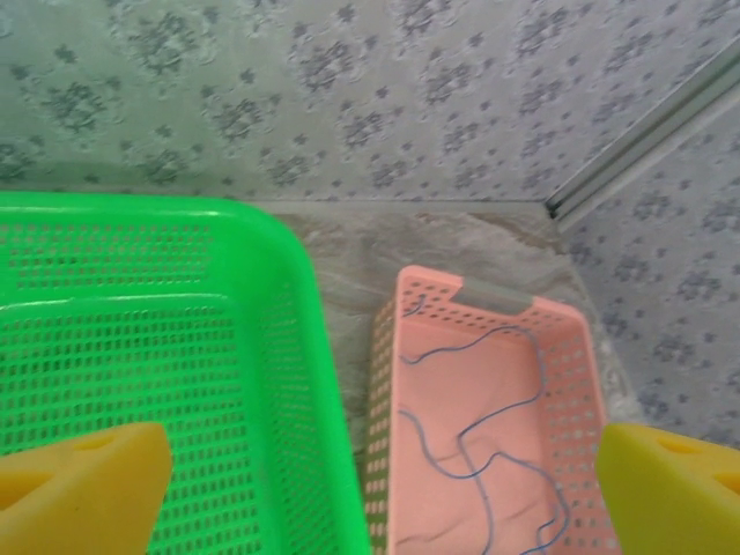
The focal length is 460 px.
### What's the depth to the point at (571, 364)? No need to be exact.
I'd estimate 0.45 metres.

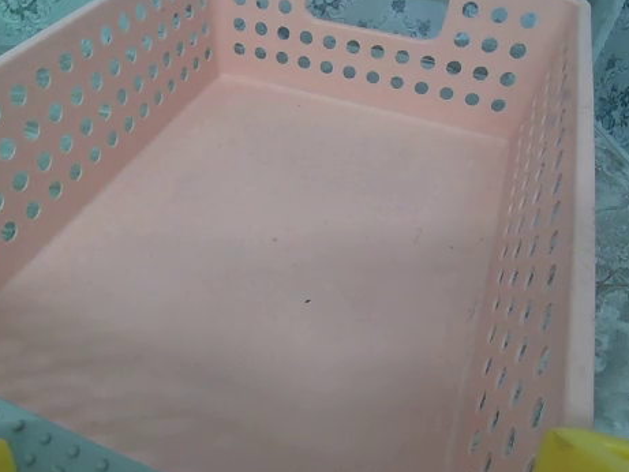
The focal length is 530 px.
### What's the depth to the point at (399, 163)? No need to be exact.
I'd estimate 0.30 metres.

